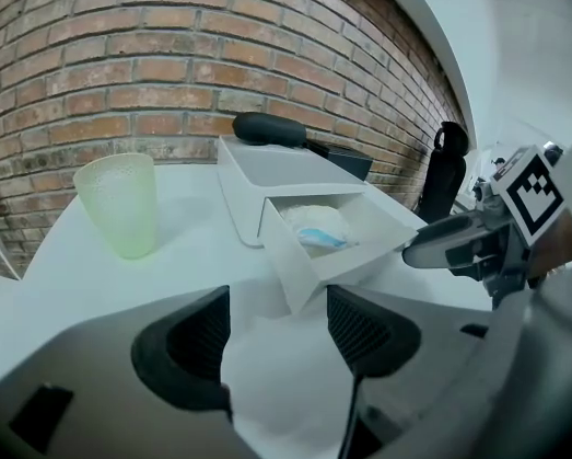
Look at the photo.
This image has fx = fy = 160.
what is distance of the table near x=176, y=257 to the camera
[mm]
161
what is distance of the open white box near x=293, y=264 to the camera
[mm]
110
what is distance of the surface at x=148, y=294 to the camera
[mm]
121
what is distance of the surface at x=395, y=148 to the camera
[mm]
661
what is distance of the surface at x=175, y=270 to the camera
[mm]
149
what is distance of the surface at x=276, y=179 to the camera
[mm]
176
